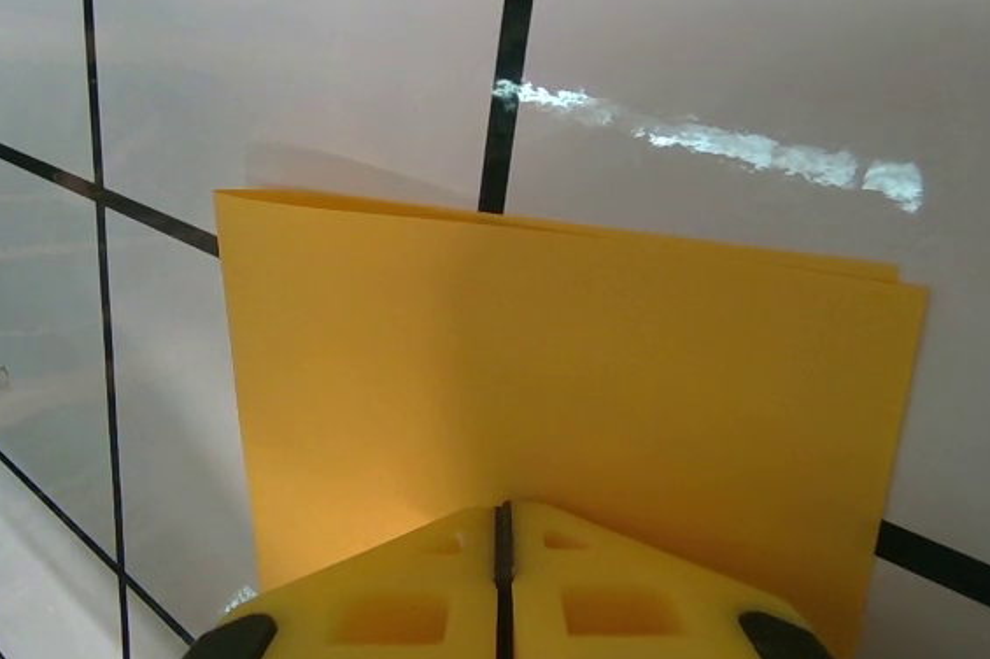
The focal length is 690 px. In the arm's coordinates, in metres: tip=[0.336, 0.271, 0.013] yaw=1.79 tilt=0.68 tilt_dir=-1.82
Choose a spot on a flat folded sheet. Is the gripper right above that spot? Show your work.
Flat folded sheet: at (561, 368)
Going straight down, the gripper lands at: (514, 536)
Offset right in the image ≈ 0.008 m
Offset up in the image ≈ 0.026 m
Image right, in the arm's axes = (cos(yaw), sin(yaw)) = (cos(1.79), sin(1.79)) = (-0.217, 0.976)
Image up, in the arm's axes = (-sin(yaw), cos(yaw)) = (-0.976, -0.217)
Move = offset right × image right + offset up × image up = 0.008 × (-0.217, 0.976) + 0.026 × (-0.976, -0.217) = (-0.027, 0.002) m
Goal = tip + move = (0.336, 0.271) + (-0.027, 0.002) = (0.309, 0.273) m
Distance to move = √((-0.027)² + 0.002²) = 0.027 m
Lined up (within 0.02 m)? 0.027 ≥ 0.02, so no
